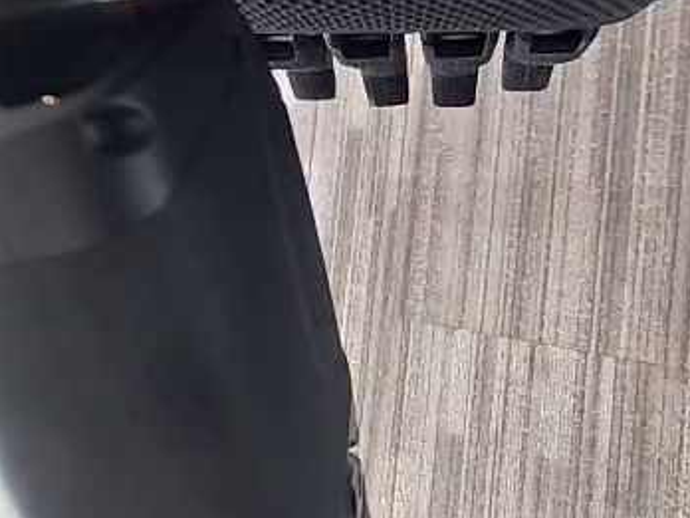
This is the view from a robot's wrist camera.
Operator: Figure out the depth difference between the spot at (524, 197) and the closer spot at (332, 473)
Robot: The spot at (524, 197) is farther from the camera than the spot at (332, 473) by 0.565 meters.
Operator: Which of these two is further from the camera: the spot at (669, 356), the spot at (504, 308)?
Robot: In this photo, of the spot at (669, 356) and the spot at (504, 308), the more distant one is the spot at (504, 308).
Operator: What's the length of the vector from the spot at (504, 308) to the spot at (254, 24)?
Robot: Measured in 3D, the distance from the spot at (504, 308) to the spot at (254, 24) is 0.613 meters.
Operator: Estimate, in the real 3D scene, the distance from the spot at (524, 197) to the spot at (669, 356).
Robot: The segment joining the spot at (524, 197) and the spot at (669, 356) has a length of 0.207 meters.
